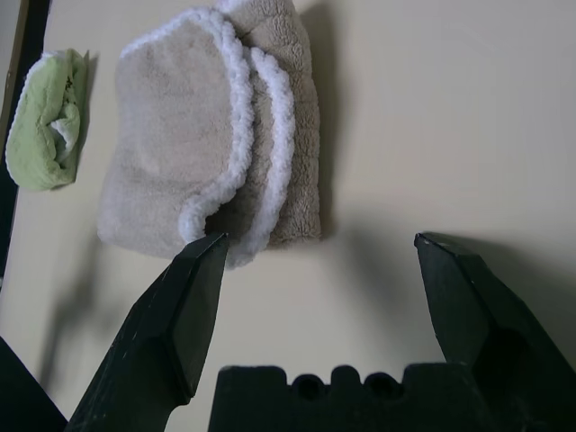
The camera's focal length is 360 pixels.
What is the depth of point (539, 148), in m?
0.110
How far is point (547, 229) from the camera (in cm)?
10.6
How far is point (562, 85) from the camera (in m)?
0.109
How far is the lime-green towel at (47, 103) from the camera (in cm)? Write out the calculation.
Actual span ≈ 16.4 cm
Endpoints: (37, 189), (53, 52)
Apparent span = √((53 − 37)² + (189 − 52)²) = 138 px
Distance = focal length × actual span ÷ apparent span = 360 × 16.4 ÷ 138 = 42.8 cm
